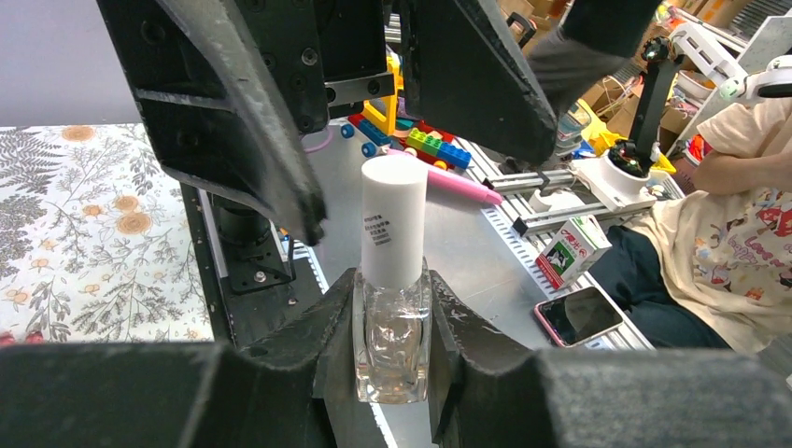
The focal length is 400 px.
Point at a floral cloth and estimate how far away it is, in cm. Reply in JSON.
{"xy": [100, 282], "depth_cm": 46.6}
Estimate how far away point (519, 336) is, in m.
0.58
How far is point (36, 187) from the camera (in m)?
0.53
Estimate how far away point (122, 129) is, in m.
0.65
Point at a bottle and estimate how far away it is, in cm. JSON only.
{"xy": [391, 296], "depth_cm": 10.5}
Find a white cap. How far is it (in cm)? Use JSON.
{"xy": [394, 175], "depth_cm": 9.1}
